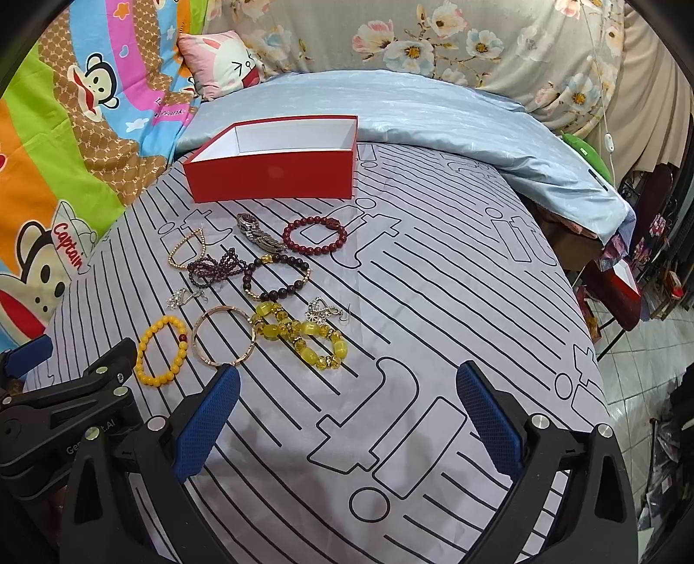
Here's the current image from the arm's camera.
What depth does the camera see the pale blue cover at pixel (390, 113) at?
0.506 meters

Is it the point at (357, 158) or the empty red box at pixel (273, 167) that's closer to the camera?
the empty red box at pixel (273, 167)

Estimate depth: the point at (214, 247).
0.270 meters

In this picture, how far from the camera is the point at (146, 369)?
0.179 meters

Is the point at (387, 119) more distant from the camera than 0.33 meters? (Y/N)
Y

I want to know how far the empty red box at pixel (273, 167) is from the point at (214, 247).
0.117 meters

What's the distance to the point at (226, 438) from the camera position?
0.152 meters

